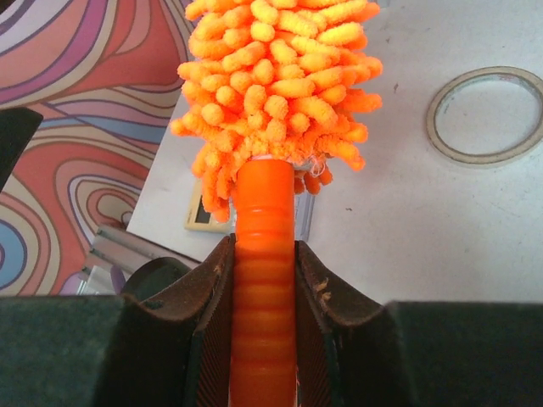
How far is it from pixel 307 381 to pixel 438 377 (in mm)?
62

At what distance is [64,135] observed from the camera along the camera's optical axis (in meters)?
0.455

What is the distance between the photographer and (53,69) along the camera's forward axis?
42.9 cm

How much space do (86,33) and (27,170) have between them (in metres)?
0.200

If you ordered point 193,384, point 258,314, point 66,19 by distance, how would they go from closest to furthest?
point 193,384 < point 258,314 < point 66,19

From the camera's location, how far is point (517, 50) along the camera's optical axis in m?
0.293

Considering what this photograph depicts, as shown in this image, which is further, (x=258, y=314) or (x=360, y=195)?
(x=360, y=195)

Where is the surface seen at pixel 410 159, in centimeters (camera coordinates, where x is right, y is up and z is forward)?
(13.0, 4.4, 31.2)

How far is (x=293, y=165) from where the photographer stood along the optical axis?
13.8cm

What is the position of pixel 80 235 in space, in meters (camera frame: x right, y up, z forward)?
(-0.284, -0.042, 0.497)

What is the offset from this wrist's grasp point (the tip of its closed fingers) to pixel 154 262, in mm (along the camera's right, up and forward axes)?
(-85, -24, 101)

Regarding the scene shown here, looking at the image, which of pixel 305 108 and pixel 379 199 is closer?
pixel 305 108

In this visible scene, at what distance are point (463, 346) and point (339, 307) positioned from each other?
0.044 m

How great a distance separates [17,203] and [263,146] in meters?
0.436

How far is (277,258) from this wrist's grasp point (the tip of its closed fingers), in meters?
0.028

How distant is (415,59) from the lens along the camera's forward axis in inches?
13.37

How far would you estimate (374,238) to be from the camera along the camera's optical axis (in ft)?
1.008

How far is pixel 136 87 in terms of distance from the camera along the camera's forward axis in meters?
0.527

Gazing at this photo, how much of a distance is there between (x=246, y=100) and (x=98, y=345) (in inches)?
4.15

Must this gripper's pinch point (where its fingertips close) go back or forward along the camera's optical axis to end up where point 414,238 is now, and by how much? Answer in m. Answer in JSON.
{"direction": "forward", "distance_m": 0.141}

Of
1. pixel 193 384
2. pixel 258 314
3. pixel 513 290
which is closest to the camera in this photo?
pixel 193 384

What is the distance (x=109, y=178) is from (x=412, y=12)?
0.464m

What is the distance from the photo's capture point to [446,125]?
0.304 meters

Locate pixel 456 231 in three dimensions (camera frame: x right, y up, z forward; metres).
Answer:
(0.153, -0.020, 0.276)

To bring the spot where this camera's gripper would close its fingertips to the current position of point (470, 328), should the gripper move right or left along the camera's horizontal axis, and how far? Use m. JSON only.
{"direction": "right", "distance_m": 0.021}

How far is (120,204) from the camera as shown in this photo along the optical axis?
1.771 feet

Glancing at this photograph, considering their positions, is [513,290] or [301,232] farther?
[301,232]
